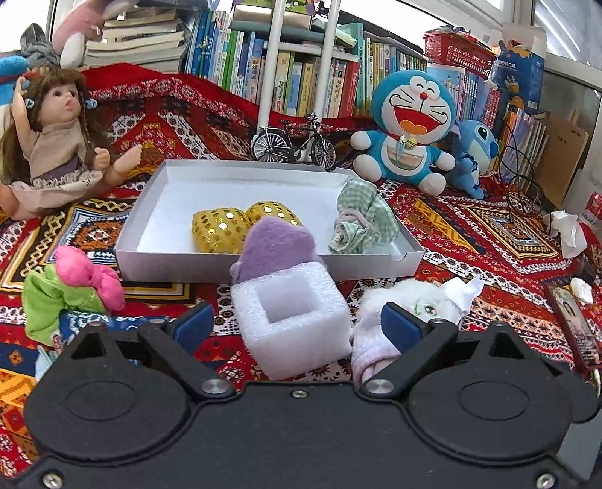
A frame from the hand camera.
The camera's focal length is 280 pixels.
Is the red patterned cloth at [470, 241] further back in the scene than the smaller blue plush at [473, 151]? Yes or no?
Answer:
no
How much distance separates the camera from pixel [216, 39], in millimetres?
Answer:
roughly 399mm
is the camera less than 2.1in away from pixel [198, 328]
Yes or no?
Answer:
no
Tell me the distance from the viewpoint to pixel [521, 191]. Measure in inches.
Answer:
roughly 27.3in
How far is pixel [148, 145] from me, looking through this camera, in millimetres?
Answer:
roughly 425mm
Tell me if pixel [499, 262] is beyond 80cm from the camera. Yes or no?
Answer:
no
